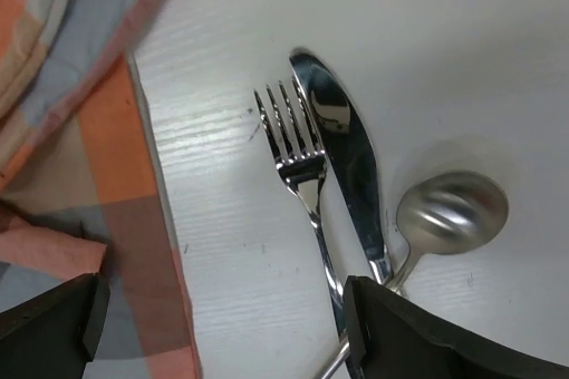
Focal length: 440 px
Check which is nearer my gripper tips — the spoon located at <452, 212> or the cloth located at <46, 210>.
the spoon
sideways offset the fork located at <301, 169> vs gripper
3.7cm right
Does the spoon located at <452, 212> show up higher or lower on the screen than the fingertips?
higher
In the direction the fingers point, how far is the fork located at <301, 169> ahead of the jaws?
~9.3cm
